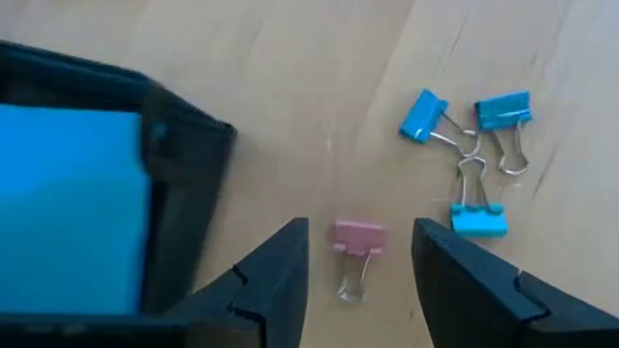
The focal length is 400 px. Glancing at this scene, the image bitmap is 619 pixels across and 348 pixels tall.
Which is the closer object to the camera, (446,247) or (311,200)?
(446,247)

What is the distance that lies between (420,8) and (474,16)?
0.02 metres

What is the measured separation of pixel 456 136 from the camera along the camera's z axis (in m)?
0.13

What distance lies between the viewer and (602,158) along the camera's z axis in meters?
0.12

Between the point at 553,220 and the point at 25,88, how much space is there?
0.18 metres

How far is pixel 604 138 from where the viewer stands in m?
0.12

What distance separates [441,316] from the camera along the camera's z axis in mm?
78

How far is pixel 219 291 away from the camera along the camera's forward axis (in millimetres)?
66

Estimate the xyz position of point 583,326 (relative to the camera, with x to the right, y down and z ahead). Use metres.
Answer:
(0.038, 0.021, 0.054)

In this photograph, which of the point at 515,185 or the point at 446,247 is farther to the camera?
the point at 515,185

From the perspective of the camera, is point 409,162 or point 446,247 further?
point 409,162

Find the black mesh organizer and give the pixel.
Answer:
(182,144)

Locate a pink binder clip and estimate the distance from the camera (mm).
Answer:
(357,239), 128 mm

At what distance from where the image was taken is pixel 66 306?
0.425ft

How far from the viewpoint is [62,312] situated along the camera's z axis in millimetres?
132

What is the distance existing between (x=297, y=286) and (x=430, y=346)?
0.192ft

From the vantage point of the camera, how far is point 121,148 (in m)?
0.13

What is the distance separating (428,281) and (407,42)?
8.5 centimetres

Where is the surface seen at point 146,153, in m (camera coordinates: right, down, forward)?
(-0.039, -0.005, 0.096)
